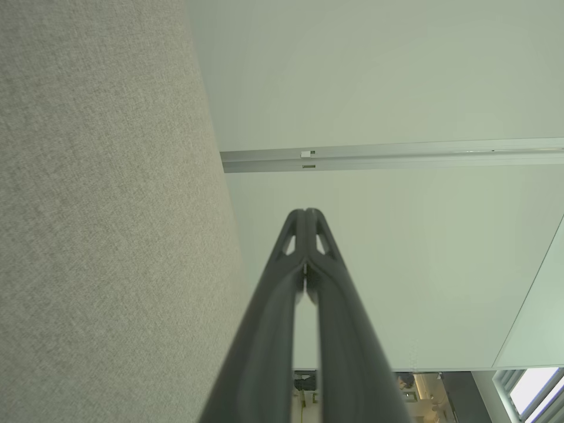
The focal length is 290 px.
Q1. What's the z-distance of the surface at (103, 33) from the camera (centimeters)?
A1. approx. 18.9cm

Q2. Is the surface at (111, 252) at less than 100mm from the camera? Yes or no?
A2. no

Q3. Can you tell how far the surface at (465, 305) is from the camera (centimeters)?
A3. approx. 98.9cm

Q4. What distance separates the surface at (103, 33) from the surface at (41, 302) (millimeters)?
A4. approx. 171mm

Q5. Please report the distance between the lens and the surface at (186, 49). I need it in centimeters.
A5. approx. 31.9cm

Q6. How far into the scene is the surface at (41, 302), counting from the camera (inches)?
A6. approx. 6.0in

